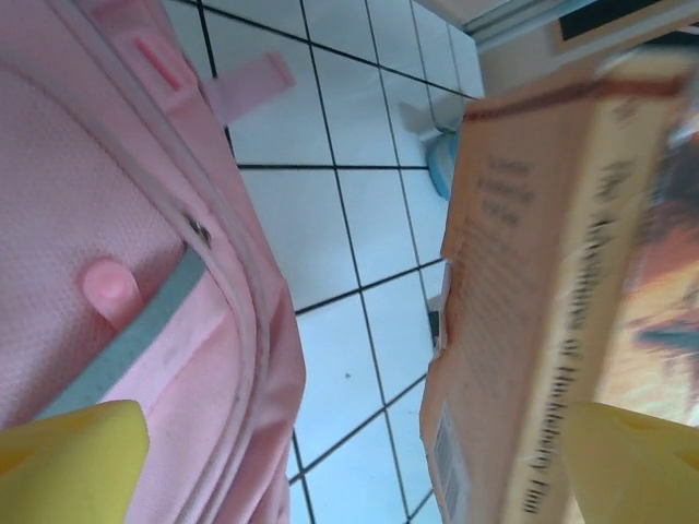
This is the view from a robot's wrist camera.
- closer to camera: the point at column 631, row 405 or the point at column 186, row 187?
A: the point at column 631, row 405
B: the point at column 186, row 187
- A
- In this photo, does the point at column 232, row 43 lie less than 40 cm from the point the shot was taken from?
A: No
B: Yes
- B
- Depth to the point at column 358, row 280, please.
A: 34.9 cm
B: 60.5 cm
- A
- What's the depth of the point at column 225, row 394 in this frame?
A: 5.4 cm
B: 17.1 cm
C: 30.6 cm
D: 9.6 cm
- B
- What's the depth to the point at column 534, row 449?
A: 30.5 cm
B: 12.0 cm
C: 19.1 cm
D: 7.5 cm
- B
